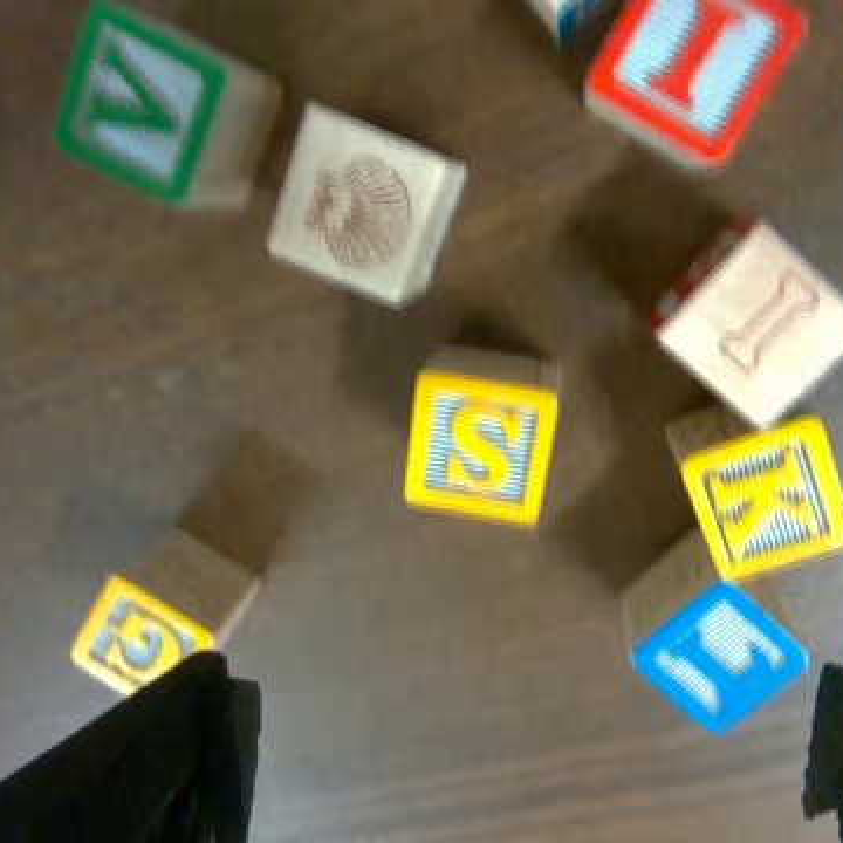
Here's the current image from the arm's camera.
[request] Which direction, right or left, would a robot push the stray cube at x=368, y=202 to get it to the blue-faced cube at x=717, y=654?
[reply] right
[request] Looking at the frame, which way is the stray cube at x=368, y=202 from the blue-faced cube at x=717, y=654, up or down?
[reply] up
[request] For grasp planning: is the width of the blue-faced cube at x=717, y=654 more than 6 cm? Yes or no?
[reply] no
